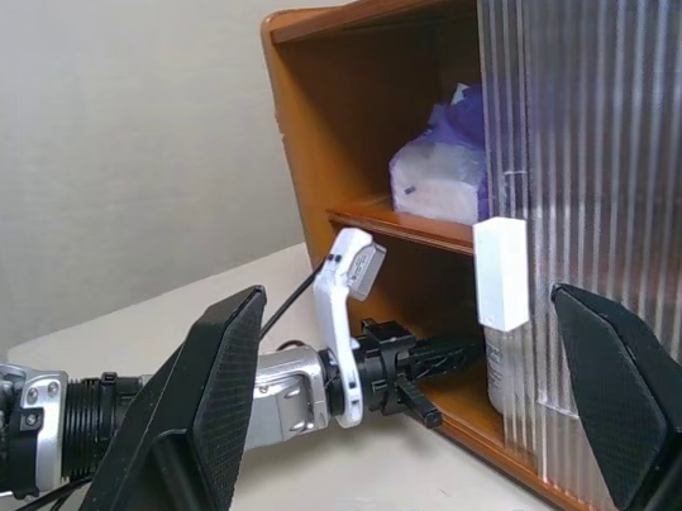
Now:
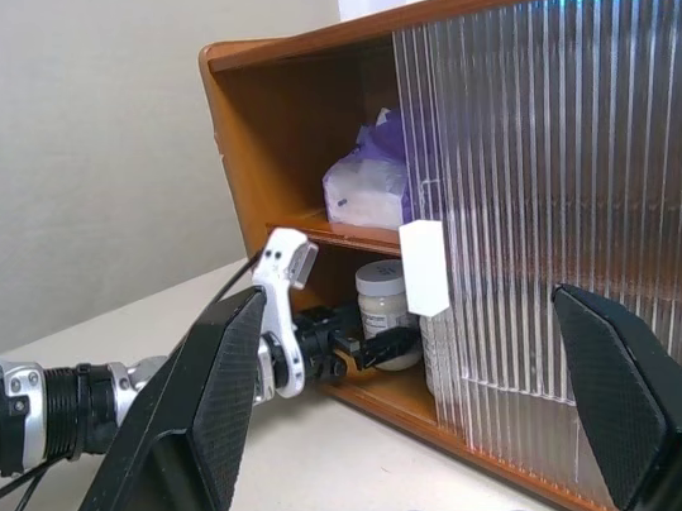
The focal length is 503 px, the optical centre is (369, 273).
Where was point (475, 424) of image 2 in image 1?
[550, 456]
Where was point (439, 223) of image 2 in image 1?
[522, 221]
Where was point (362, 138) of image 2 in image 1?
[435, 118]
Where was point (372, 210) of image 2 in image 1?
[443, 200]
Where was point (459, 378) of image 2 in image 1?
[535, 403]
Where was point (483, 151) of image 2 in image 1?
[585, 137]
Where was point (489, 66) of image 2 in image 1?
[600, 29]
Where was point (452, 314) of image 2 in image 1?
[531, 328]
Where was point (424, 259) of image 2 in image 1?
[502, 264]
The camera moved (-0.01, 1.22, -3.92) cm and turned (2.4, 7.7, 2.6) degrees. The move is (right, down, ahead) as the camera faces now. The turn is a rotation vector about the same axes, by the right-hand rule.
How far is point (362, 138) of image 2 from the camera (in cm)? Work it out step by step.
Same point in image 1: (435, 118)
Lens distortion: small
Corrected for the turn = (435, 118) rotated by (-2.4, -7.7, -2.6) degrees = (360, 141)
Parallax in y = 141 − 138 = 3 px, too small to triangulate
Depth by eye ≈ 40.3 cm
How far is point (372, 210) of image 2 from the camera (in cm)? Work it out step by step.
Same point in image 1: (443, 200)
Lens distortion: small
Corrected for the turn = (443, 200) rotated by (-2.4, -7.7, -2.6) degrees = (372, 220)
Parallax in y = 220 − 210 = 10 px
Pixels from centre = 220 − 273 = -53 px
Depth = (focal length × move down − pixels from centre × move ahead) / parallax = (503 × 1.22 − (-53) × (-3.92)) / 10 = (613.66 − 207.76) / 10 = 405.9 / 10 = 40.6 cm
